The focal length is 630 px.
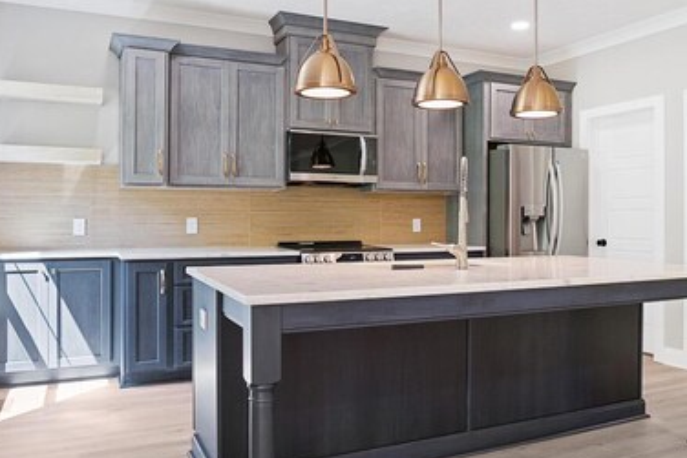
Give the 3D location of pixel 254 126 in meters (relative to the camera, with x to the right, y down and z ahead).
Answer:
(-0.65, -0.76, 4.73)

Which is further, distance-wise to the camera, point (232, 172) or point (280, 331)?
point (232, 172)

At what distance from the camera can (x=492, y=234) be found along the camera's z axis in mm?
5260

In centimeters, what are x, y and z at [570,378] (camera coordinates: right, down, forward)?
(119, 78, 325)

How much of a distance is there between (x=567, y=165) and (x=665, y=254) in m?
1.07

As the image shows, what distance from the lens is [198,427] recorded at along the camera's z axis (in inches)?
114

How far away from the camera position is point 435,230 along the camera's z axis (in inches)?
228

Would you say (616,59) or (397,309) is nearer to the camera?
(397,309)

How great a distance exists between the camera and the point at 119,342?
4267 mm

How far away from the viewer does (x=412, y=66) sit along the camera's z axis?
563 cm

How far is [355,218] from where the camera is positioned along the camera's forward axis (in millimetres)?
5437

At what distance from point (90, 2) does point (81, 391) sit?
2.68m

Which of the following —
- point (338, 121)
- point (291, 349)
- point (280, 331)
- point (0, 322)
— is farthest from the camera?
point (338, 121)

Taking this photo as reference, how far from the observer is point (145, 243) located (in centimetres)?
479

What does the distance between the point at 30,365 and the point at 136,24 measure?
2.50 meters

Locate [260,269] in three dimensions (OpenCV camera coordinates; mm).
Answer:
(-374, 182, 2878)

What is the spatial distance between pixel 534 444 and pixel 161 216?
3117 mm

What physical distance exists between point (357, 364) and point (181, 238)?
101 inches

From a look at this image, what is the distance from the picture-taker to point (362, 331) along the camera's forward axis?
267 centimetres

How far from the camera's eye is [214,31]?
4.90 meters

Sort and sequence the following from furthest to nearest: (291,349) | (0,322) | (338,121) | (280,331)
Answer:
(338,121), (0,322), (291,349), (280,331)

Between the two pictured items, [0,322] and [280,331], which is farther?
[0,322]

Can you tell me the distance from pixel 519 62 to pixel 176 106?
3.37 metres
